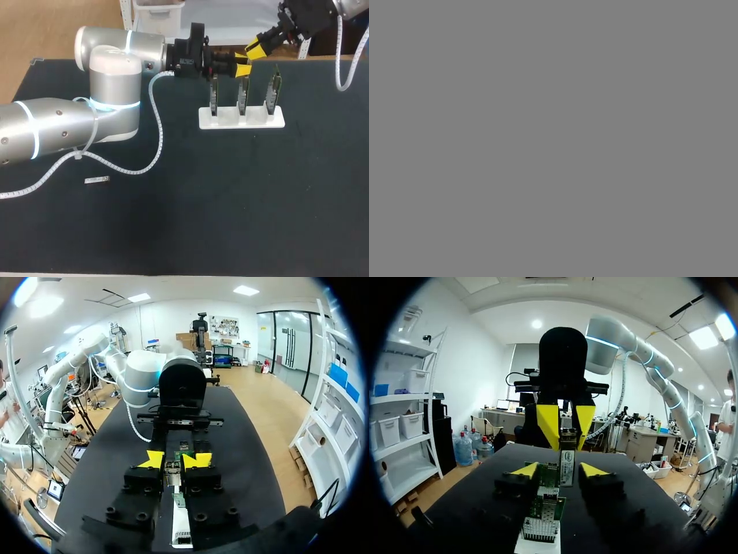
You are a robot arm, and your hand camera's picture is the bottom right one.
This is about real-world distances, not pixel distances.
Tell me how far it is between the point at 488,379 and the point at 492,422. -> 1147 mm
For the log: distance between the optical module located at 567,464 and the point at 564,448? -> 14 mm
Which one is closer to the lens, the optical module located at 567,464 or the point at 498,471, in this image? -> the optical module located at 567,464
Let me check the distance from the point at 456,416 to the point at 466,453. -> 783 mm
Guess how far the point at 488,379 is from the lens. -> 2455 mm
